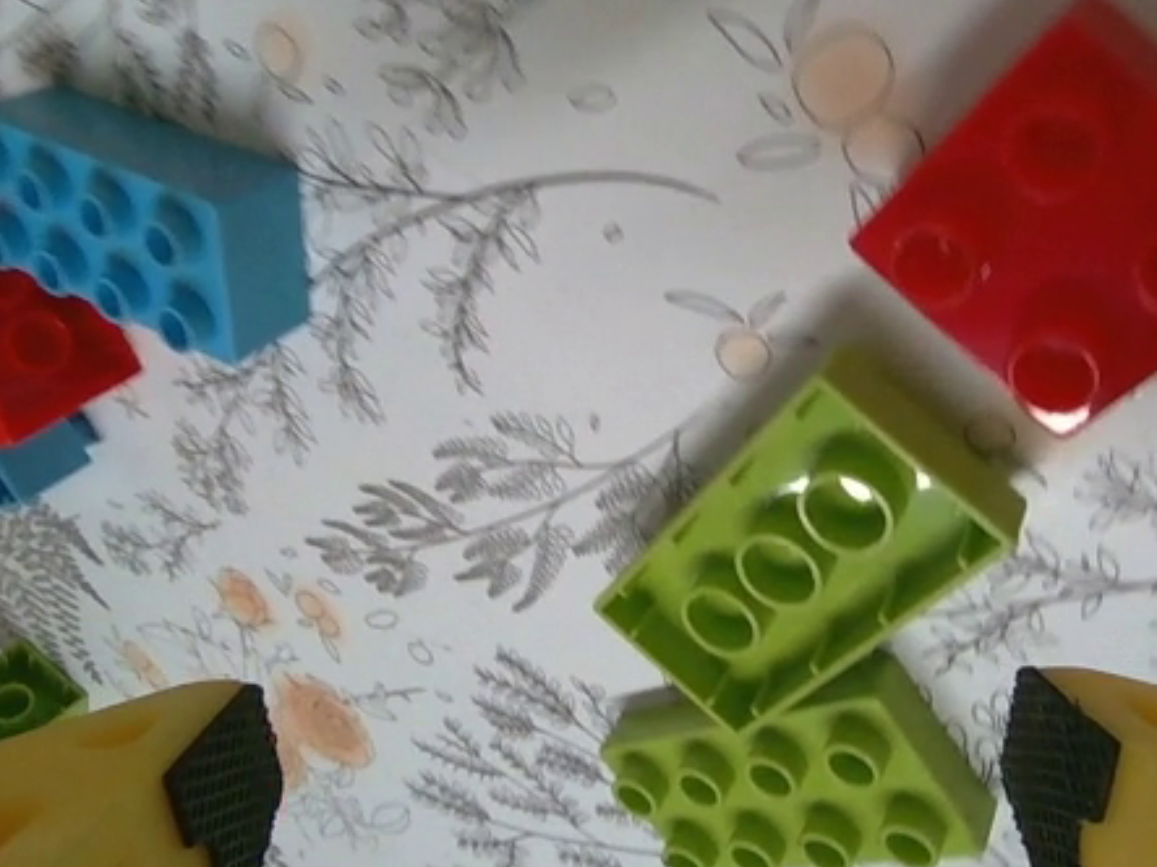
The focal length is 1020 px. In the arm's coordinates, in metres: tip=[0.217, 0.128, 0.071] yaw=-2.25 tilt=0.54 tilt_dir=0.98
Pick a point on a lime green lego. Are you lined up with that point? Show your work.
Lime green lego: at (857, 510)
Where the gripper would land: (838, 441)
Offset right in the picture ≈ 0.004 m
Offset up in the picture ≈ -0.011 m
Picture right, in the arm's axes = (cos(yaw), sin(yaw)) = (cos(-2.25), sin(-2.25)) = (-0.628, -0.778)
Picture up, in the arm's axes = (-sin(yaw), cos(yaw)) = (0.778, -0.628)
Move = offset right × picture right + offset up × picture up = 0.004 × (-0.628, -0.778) + (-0.011) × (0.778, -0.628) = (-0.011, 0.004) m
Target = tip + move = (0.217, 0.128) + (-0.011, 0.004) = (0.206, 0.132) m
Distance to move = √((-0.011)² + 0.004²) = 0.012 m
Lined up (within 0.02 m)? 0.012 < 0.02, so yes
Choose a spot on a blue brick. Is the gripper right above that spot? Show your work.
Blue brick: at (142, 218)
Where the gripper would land: (838, 441)
Offset right in the picture ≈ -0.116 m
Offset up in the picture ≈ 0.014 m
Picture right, in the arm's axes = (cos(yaw), sin(yaw)) = (cos(-2.25), sin(-2.25)) = (-0.628, -0.778)
Picture up, in the arm's axes = (-sin(yaw), cos(yaw)) = (0.778, -0.628)
Move = offset right × picture right + offset up × picture up = -0.116 × (-0.628, -0.778) + 0.014 × (0.778, -0.628) = (0.084, 0.081) m
Target = tip + move = (0.217, 0.128) + (0.084, 0.081) = (0.301, 0.209) m
Distance to move = √(0.084² + 0.081²) = 0.117 m
Lined up (within 0.02 m)? 0.117 ≥ 0.02, so no
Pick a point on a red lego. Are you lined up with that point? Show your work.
Red lego: at (1100, 218)
Where the gripper would land: (838, 441)
Offset right in the picture ≈ 0.027 m
Offset up in the picture ≈ 0.040 m
Picture right, in the arm's axes = (cos(yaw), sin(yaw)) = (cos(-2.25), sin(-2.25)) = (-0.628, -0.778)
Picture up, in the arm's axes = (-sin(yaw), cos(yaw)) = (0.778, -0.628)
Move = offset right × picture right + offset up × picture up = 0.027 × (-0.628, -0.778) + 0.040 × (0.778, -0.628) = (0.014, -0.046) m
Target = tip + move = (0.217, 0.128) + (0.014, -0.046) = (0.231, 0.082) m
Distance to move = √(0.014² + (-0.046)²) = 0.048 m
Lined up (within 0.02 m)? 0.048 ≥ 0.02, so no
